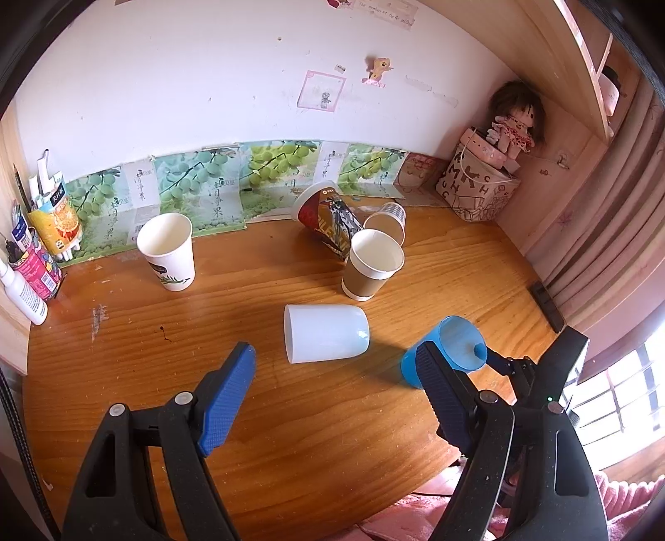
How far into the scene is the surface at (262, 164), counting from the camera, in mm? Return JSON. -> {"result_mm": 425}
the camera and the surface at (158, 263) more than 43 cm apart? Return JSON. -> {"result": false}
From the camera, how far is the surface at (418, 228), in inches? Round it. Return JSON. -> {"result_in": 20}
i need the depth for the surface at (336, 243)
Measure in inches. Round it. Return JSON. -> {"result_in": 15}
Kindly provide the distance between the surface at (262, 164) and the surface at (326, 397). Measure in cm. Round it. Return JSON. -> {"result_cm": 40}
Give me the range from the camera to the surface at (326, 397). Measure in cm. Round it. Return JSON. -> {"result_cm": 27}
